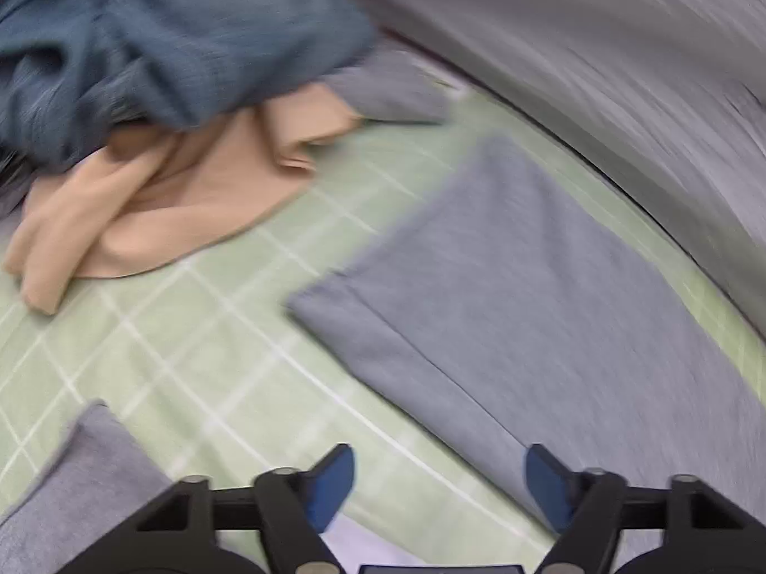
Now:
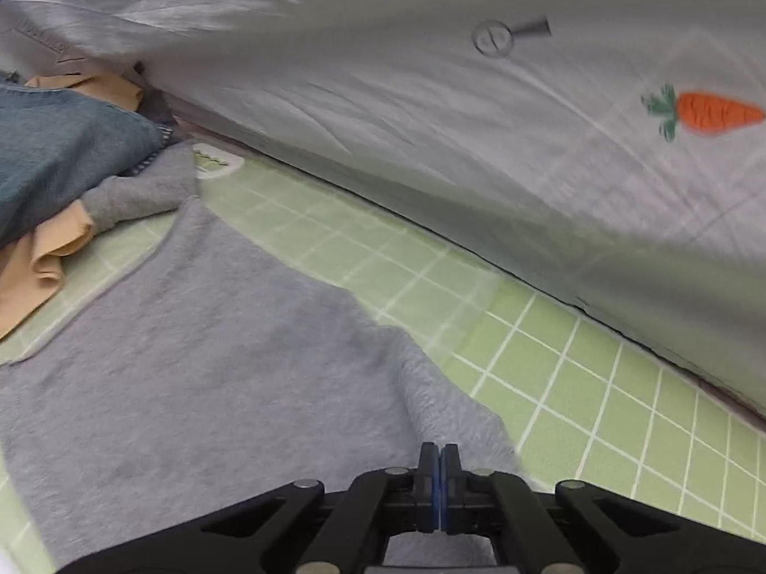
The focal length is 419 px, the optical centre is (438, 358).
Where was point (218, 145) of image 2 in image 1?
[423, 60]
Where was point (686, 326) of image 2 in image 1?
out of view
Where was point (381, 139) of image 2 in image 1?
[635, 131]
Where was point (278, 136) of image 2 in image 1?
[525, 83]
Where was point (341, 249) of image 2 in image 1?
[592, 211]
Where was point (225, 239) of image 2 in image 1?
[498, 174]
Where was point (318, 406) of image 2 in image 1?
[622, 347]
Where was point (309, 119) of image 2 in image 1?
[567, 83]
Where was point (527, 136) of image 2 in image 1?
[744, 178]
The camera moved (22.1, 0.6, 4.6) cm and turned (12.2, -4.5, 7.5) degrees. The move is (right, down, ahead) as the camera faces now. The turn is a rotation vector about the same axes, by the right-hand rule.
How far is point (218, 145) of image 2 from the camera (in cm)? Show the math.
In image 1: (423, 60)
Lens distortion: too large to triangulate
Depth ≈ 35.8 cm
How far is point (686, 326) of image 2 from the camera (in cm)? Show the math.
In image 1: out of view, so can't triangulate
Depth ≈ 27.1 cm
